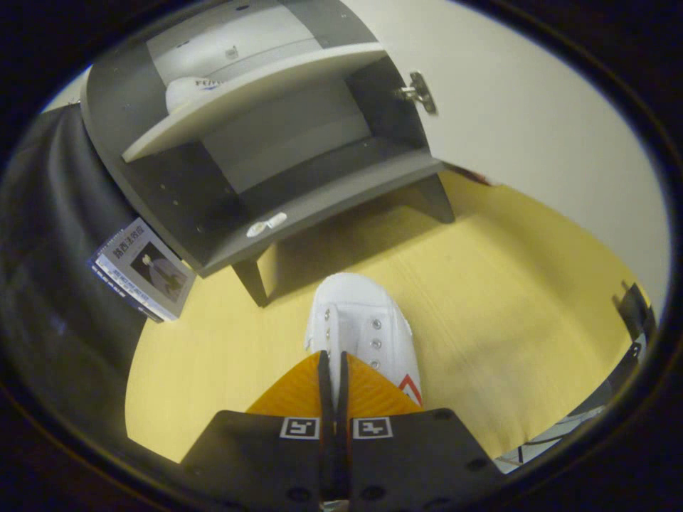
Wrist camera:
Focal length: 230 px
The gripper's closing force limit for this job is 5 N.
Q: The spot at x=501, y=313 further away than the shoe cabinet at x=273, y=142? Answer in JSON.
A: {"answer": false}
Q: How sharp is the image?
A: Slightly soft and blurry
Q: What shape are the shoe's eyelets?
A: The eyelets are round.
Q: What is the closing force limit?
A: 5 N
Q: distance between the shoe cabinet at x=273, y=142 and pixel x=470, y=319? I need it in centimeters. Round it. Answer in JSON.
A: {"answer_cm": 47}
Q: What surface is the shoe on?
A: It is on a light yellow wood-look surface.
